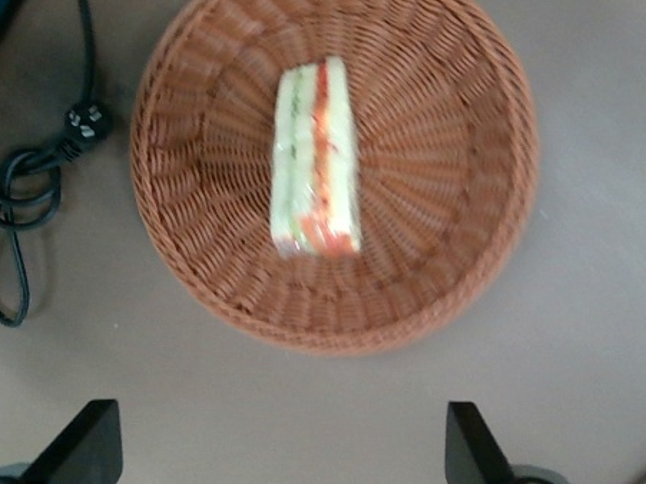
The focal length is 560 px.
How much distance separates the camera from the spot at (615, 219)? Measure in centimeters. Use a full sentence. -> Relative to the camera, the spot at (615, 219) sits at a depth of 43.9cm.
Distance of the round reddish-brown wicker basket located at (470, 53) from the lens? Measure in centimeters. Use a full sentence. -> The estimated depth of the round reddish-brown wicker basket located at (470, 53) from the camera is 38.2cm.
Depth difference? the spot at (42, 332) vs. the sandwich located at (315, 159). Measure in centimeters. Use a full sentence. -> Taking the sandwich located at (315, 159) as the reference, the spot at (42, 332) is farther away by 16.2cm.
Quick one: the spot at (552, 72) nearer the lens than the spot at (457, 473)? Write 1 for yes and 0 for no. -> 0
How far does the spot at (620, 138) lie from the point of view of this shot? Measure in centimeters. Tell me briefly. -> From the lens, the spot at (620, 138) is about 42.4cm away.
